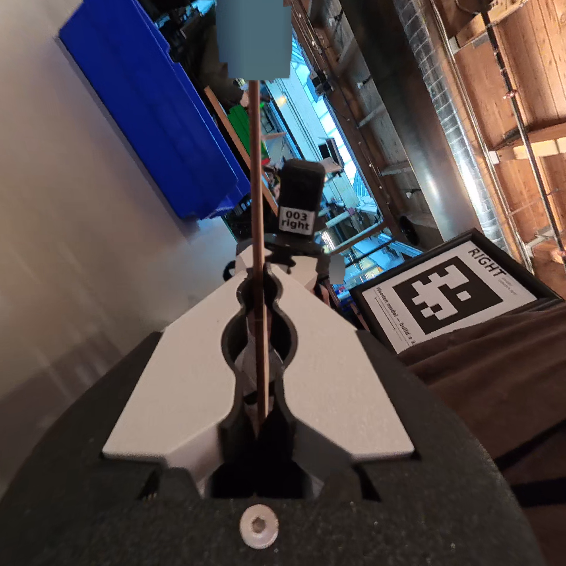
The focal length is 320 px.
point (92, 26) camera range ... 0.400 m
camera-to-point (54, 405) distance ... 0.141 m
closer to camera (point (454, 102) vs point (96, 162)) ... point (96, 162)
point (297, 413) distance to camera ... 0.070 m
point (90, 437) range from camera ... 0.062 m
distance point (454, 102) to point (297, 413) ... 4.177 m
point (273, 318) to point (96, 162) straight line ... 0.308 m
